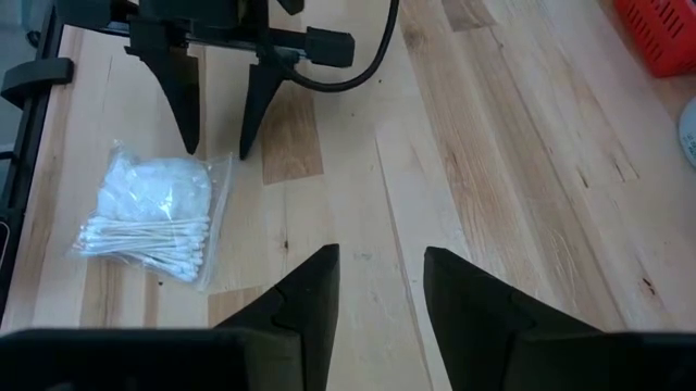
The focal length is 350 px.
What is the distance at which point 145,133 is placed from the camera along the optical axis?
28.9 centimetres

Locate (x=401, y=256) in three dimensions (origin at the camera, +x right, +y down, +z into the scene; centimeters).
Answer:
(3.6, 3.9, 23.6)

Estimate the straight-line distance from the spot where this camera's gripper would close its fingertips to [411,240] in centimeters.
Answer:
13.5

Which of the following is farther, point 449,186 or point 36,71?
point 36,71

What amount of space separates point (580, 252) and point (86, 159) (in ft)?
1.23

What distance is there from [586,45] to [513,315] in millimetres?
324

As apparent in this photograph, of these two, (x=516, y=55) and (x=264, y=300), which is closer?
(x=264, y=300)

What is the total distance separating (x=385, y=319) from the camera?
22.1 cm

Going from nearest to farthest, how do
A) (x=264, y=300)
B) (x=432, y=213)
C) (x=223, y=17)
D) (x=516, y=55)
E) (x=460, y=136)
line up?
(x=264, y=300), (x=223, y=17), (x=432, y=213), (x=460, y=136), (x=516, y=55)

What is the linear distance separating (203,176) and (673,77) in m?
0.37

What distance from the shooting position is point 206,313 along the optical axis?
230mm

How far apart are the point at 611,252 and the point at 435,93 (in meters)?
0.17

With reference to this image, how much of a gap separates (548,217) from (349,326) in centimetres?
15.2

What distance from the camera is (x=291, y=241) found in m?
0.24

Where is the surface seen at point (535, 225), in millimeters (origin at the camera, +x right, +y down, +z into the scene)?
(127, 19, 238)

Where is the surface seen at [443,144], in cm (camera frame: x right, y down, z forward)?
(7.2, -4.0, 26.7)

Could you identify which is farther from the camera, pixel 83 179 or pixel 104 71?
pixel 104 71

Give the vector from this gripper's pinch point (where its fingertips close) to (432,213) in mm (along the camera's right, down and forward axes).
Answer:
(48, -8, 137)

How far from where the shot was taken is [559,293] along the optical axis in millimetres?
220

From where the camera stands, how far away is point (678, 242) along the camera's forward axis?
227 millimetres

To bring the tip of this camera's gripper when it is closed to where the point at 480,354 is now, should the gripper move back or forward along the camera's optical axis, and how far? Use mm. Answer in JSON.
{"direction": "back", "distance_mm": 39}

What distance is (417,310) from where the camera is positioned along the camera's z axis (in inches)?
8.74

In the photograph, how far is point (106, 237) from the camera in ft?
0.77

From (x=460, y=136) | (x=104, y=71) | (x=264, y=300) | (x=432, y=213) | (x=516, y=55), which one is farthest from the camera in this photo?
(x=104, y=71)

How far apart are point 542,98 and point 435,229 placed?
14.2 cm

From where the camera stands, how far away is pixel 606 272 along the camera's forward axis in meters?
0.22

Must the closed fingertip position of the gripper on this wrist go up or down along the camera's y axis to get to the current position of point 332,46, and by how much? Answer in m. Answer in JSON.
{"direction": "up", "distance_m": 0.114}
